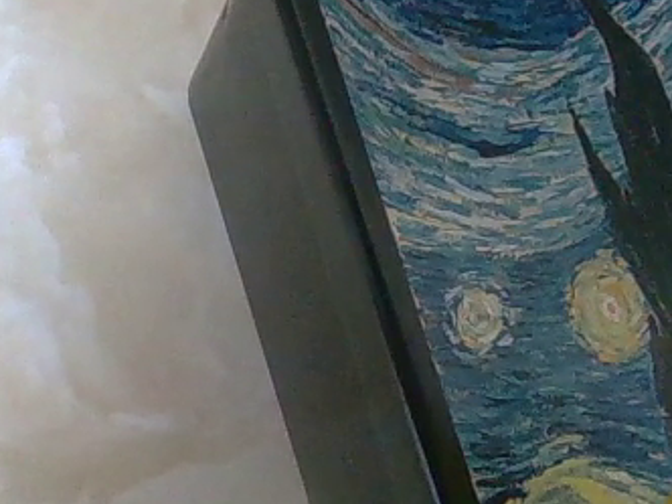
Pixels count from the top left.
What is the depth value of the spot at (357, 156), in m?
0.112

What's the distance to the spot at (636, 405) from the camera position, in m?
0.121

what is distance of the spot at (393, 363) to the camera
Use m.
0.112

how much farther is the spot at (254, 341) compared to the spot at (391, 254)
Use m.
0.079

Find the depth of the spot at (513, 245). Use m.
0.118

